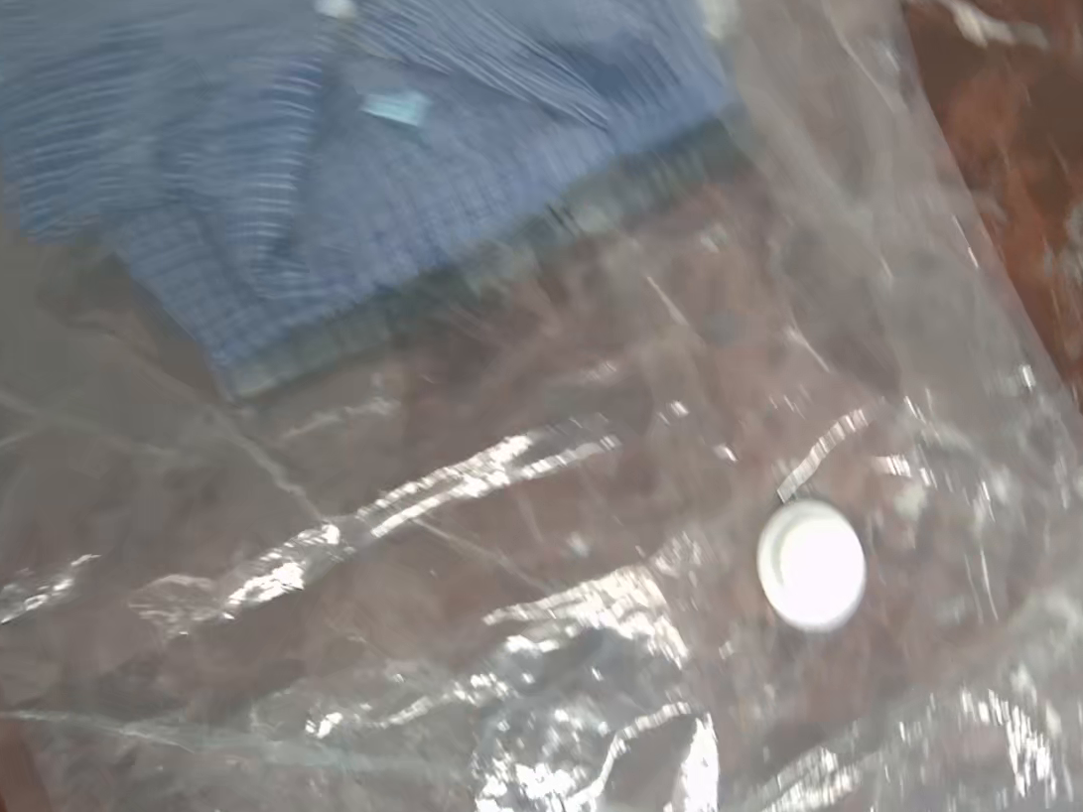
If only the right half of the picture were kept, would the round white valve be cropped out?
no
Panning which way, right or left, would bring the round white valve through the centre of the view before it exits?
right
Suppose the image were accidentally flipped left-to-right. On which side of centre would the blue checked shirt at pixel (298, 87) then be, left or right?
right
